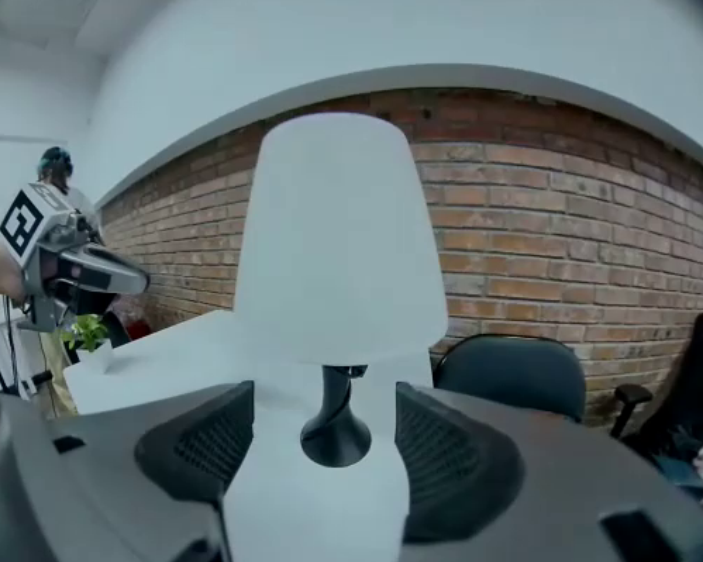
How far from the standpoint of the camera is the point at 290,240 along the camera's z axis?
0.451ft

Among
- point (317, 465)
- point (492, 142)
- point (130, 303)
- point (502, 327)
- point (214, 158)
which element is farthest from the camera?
point (130, 303)

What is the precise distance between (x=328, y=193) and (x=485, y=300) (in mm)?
567

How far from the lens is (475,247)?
524 mm

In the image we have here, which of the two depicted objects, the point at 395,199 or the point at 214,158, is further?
the point at 214,158

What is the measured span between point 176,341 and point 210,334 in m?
0.106

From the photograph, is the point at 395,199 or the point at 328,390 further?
the point at 328,390

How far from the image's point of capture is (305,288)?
0.131 metres

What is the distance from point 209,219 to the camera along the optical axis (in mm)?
728

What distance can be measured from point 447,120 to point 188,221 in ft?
3.430

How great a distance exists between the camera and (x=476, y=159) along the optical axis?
0.479 metres

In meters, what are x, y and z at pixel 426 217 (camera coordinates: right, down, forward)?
(0.062, -0.051, 0.168)

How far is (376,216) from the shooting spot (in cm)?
13.4

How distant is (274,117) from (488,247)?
30.40 inches

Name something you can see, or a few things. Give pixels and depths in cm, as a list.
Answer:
- table lamp (337, 238): 13.0 cm

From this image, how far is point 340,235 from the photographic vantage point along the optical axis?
13.0 centimetres

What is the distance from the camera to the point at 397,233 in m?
0.140

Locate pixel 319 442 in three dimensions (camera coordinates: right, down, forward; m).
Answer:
(-0.037, 0.212, 0.237)
